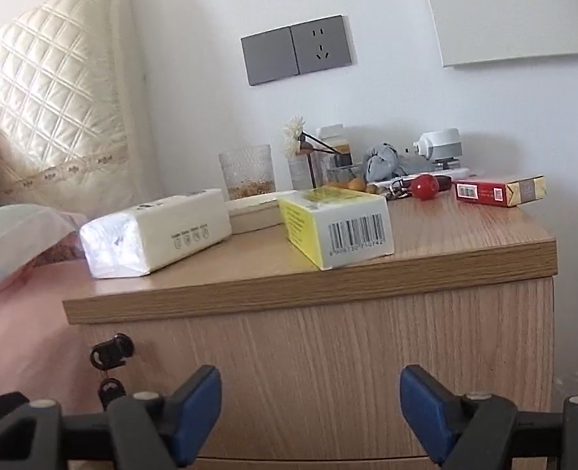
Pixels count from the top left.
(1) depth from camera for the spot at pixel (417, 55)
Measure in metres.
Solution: 0.692m, roughly.
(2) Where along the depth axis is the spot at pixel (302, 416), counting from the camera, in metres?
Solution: Approximately 0.359m.
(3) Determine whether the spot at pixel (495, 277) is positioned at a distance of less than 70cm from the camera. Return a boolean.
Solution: true
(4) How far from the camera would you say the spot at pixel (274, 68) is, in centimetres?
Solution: Maybe 74.8cm.
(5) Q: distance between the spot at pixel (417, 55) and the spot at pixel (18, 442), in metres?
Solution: It's about 0.743m.
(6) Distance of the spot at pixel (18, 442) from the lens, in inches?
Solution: About 2.9in.
